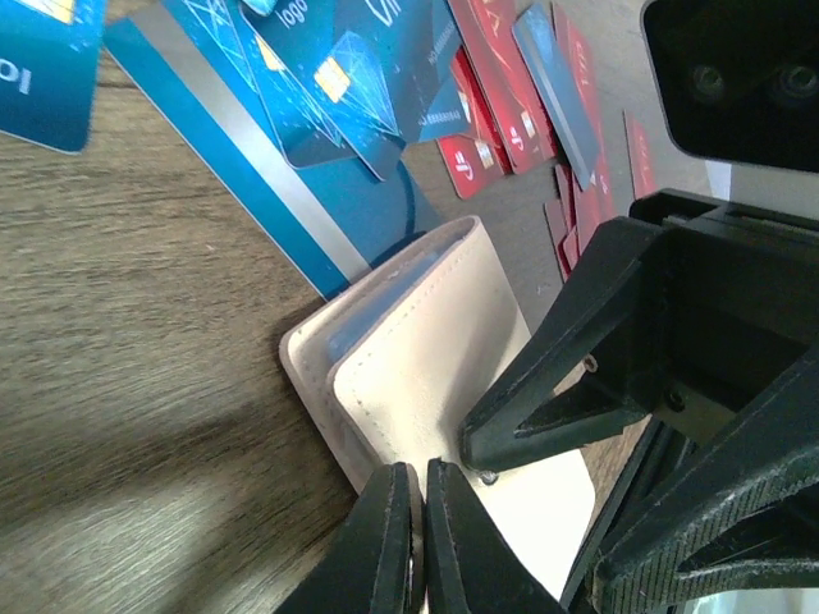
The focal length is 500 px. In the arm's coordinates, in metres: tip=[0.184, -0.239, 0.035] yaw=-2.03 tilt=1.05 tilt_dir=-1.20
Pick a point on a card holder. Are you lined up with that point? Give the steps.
Card holder: at (393, 361)
Where the gripper would land if it went straight down: (326, 487)
Gap right in the image ≈ 0.005 m
Gap up in the image ≈ 0.027 m
Image right, in the arm's axes = (cos(yaw), sin(yaw)) = (cos(-2.03), sin(-2.03)) = (-0.443, -0.896)
Image up, in the arm's axes = (-sin(yaw), cos(yaw)) = (0.896, -0.443)
Move = gap right × image right + gap up × image up = 0.005 × (-0.443, -0.896) + 0.027 × (0.896, -0.443) = (0.022, -0.016) m
New position = tip + move = (0.184, -0.239) + (0.022, -0.016) = (0.206, -0.255) m
Distance to move = √(0.022² + (-0.016)²) = 0.027 m
Lined up (within 0.02 m)? 0.027 ≥ 0.02, so no
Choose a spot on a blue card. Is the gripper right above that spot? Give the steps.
Blue card: at (49, 37)
Where the gripper would land if it went straight down: (326, 487)
Gap right in the image ≈ -0.065 m
Gap up in the image ≈ 0.074 m
Image right, in the arm's axes = (cos(yaw), sin(yaw)) = (cos(-2.03), sin(-2.03)) = (-0.443, -0.896)
Image up, in the arm's axes = (-sin(yaw), cos(yaw)) = (0.896, -0.443)
Move = gap right × image right + gap up × image up = -0.065 × (-0.443, -0.896) + 0.074 × (0.896, -0.443) = (0.095, 0.025) m
New position = tip + move = (0.184, -0.239) + (0.095, 0.025) = (0.279, -0.214) m
Distance to move = √(0.095² + 0.025²) = 0.098 m
Lined up (within 0.02 m)? 0.098 ≥ 0.02, so no
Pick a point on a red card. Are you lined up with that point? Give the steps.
Red card: at (644, 182)
Where the gripper would land if it went straight down: (326, 487)
Gap right in the image ≈ 0.279 m
Gap up in the image ≈ 0.192 m
Image right, in the arm's axes = (cos(yaw), sin(yaw)) = (cos(-2.03), sin(-2.03)) = (-0.443, -0.896)
Image up, in the arm's axes = (-sin(yaw), cos(yaw)) = (0.896, -0.443)
Move = gap right × image right + gap up × image up = 0.279 × (-0.443, -0.896) + 0.192 × (0.896, -0.443) = (0.048, -0.335) m
New position = tip + move = (0.184, -0.239) + (0.048, -0.335) = (0.232, -0.574) m
Distance to move = √(0.048² + (-0.335)²) = 0.338 m
Lined up (within 0.02 m)? 0.338 ≥ 0.02, so no
